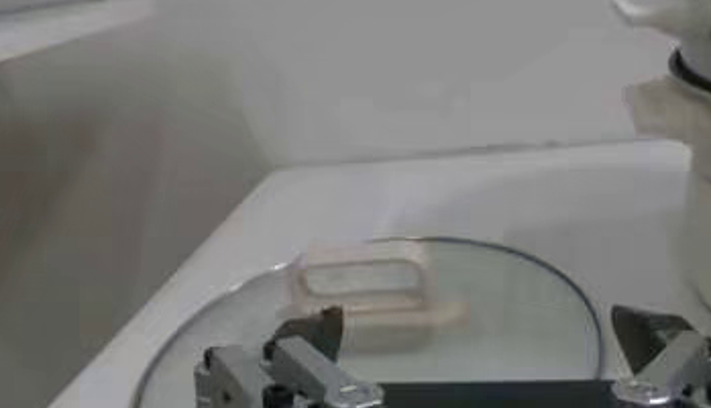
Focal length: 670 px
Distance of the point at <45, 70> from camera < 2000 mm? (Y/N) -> Y
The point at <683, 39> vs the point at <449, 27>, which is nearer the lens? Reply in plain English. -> The point at <683, 39>.
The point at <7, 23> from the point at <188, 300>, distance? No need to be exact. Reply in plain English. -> That's roughly 262 mm.
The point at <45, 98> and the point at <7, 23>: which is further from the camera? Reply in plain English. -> the point at <45, 98>
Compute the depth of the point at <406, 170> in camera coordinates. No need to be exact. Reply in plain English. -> It's roughly 720 mm from the lens.
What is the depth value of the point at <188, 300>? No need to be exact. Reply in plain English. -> It's roughly 531 mm from the lens.
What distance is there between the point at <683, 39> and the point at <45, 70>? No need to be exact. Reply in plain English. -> My estimate is 702 mm.
